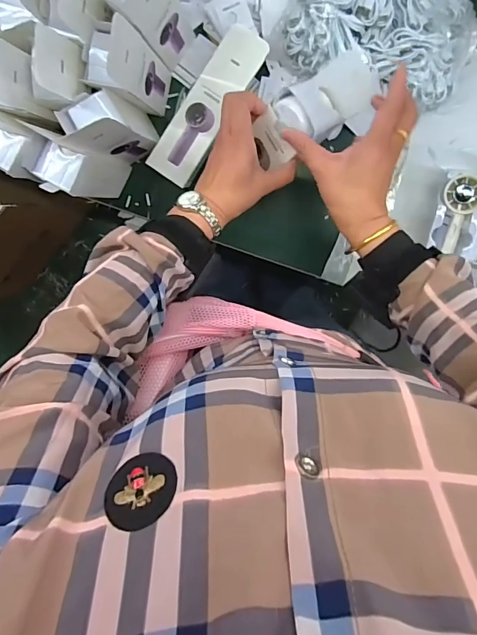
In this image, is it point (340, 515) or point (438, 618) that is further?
point (340, 515)

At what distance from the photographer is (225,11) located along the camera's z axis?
1.775 ft

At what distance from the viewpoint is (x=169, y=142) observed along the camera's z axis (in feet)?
1.896

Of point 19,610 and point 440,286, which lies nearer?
point 19,610

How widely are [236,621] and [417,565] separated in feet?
0.244

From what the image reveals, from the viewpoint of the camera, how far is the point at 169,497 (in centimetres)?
20.2

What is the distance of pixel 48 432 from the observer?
0.883 ft

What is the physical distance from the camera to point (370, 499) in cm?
20.2

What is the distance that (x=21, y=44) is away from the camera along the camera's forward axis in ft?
1.518

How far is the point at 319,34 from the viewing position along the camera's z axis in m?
0.512

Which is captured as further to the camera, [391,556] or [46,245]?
[46,245]

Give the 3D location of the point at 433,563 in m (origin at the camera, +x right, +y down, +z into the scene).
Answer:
(0.078, 0.096, 0.181)

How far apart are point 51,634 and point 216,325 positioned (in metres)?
0.321

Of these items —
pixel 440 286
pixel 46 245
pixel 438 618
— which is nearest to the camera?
pixel 438 618

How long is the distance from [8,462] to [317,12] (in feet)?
1.984

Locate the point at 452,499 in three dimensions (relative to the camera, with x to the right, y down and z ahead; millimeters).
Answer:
(96, 79, 198)

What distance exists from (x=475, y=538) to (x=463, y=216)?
0.532m

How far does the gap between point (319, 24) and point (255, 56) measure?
96mm

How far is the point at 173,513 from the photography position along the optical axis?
0.196 meters

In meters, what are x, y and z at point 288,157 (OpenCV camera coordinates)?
(0.059, -0.192, 0.464)

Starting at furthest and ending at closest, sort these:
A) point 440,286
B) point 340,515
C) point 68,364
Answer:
point 440,286, point 68,364, point 340,515

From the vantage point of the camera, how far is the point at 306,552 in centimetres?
18.3

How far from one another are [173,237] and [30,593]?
1.071ft
